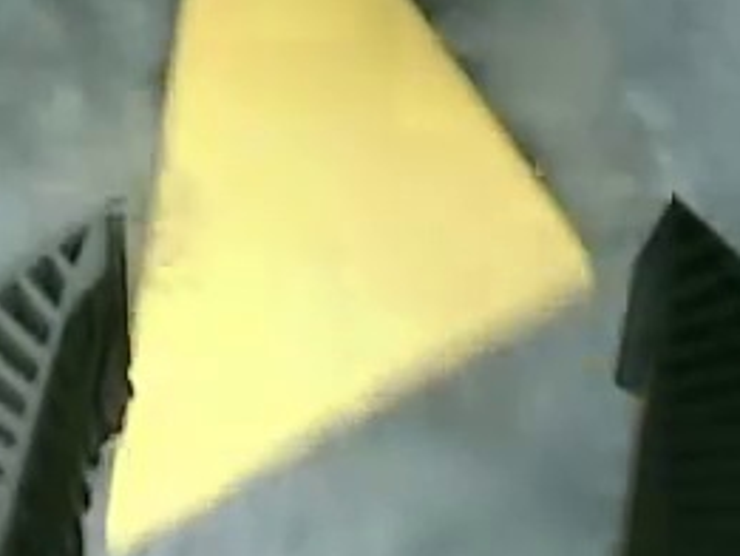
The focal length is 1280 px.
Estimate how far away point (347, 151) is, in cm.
14.5
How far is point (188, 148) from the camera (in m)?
0.147
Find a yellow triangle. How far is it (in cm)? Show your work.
Pixel: (355, 234)
Opposite edges: (161, 154), (560, 213)
Size in pixels = √((560 − 161)² + (213 − 154)²) = 403 px
Actual size ≈ 4.6 cm
Distance = focal length × actual size / size in pixels = 1280 × 4.6 / 403 = 14.6 cm
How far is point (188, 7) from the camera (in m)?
0.141
